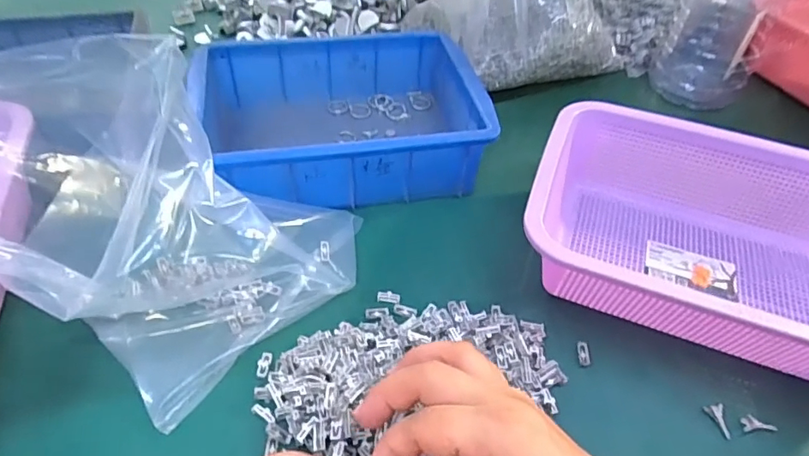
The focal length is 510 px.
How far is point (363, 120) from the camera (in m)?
0.430
